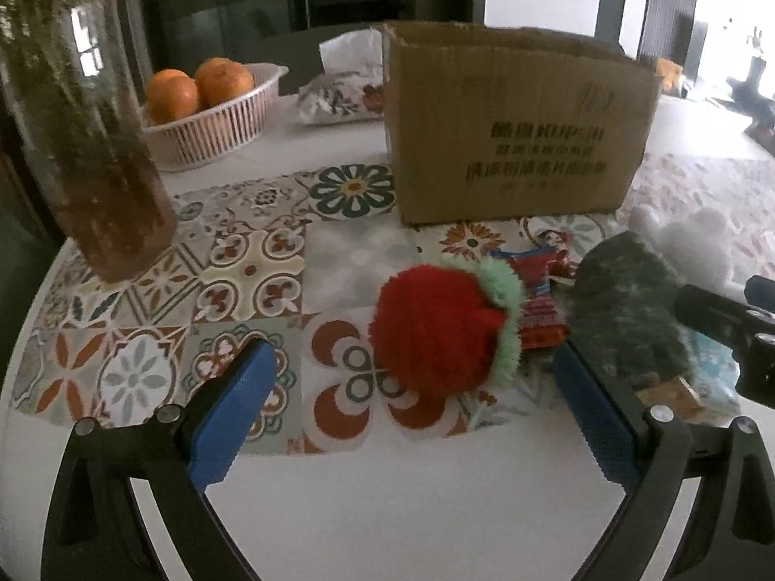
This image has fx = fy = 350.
**Question:** Is the white plush bear at (694, 245)'s pixel column index in the image higher than the red plush at (433, 332)'s?
**Answer:** yes

**Question:** Which side edge, left or right, could the white plush bear at (694, 245) reach with the shorter sideways trip?
**Answer:** right

